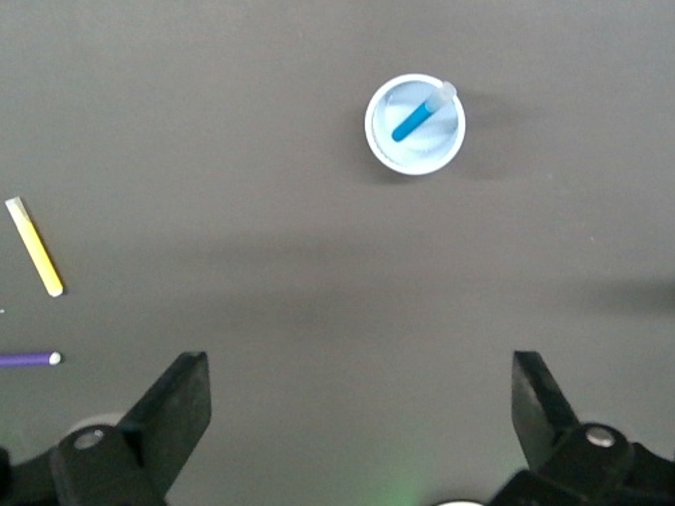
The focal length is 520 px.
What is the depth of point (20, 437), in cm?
71.4
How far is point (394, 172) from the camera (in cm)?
58.0
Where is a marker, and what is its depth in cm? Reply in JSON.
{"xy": [23, 222], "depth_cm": 63.5}
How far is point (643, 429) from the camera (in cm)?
61.3
